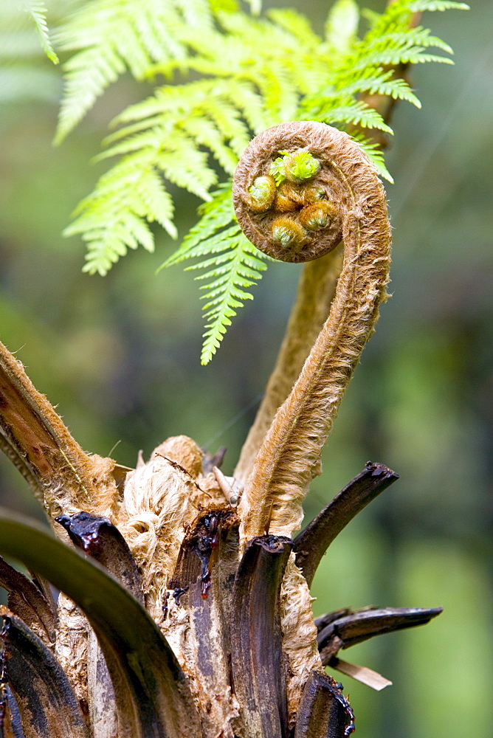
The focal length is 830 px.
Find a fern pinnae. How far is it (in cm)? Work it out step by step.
Position in the image: (228, 293)
Edges: (201, 362), (249, 241)
Span in the image = √((249 − 201)² + (362 − 241)²) = 130 px
True span ≈ 7.1 cm
Depth = focal length × true span / span in the image = 830 × 7.1 / 130 = 45.3 cm
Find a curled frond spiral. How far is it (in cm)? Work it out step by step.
Position in the image: (345, 313)
Edges: (289, 534), (336, 130)
Span in the image = √((336 − 289)² + (534 − 130)²) = 407 px
True span ≈ 20.2 cm
Depth = focal length × true span / span in the image = 830 × 20.2 / 407 = 41.2 cm
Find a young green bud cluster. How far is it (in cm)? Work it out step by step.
Position in the image: (291, 198)
Edges: (284, 151), (299, 250)
Span in the image = √((299 − 284)² + (250 − 151)²) = 100 px
True span ≈ 4.9 cm
Depth = focal length × true span / span in the image = 830 × 4.9 / 100 = 40.7 cm
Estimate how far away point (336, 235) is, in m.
0.41
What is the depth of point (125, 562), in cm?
40.3
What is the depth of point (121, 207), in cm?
55.7
